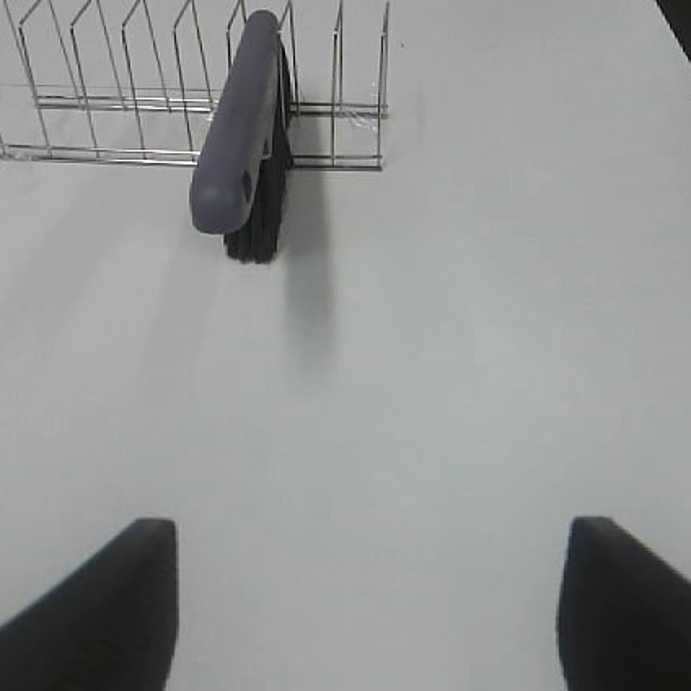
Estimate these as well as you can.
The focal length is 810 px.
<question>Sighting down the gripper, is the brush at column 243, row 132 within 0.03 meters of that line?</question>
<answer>No.</answer>
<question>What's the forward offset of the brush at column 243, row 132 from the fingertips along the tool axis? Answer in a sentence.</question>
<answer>Projected onto the approach axis, the distance from the fingertips to the brush at column 243, row 132 comes to 34.7 centimeters.</answer>
